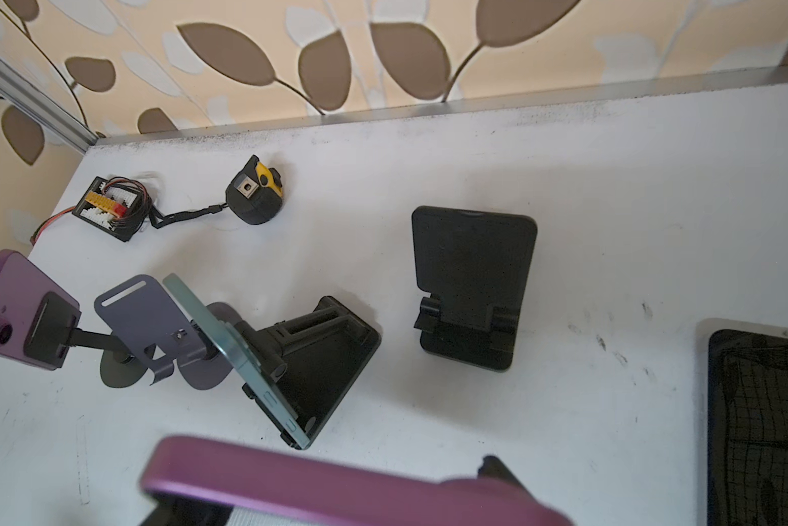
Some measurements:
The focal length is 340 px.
Question: To pick up the black stand, how wide is it across?
Answer: 6.7 cm

Question: camera to the black stand distance pls
Answer: 22.0 cm

Question: Measure the purple phone at (353, 497) to the black stand at (469, 280), straight line.
Answer: 19.1 cm

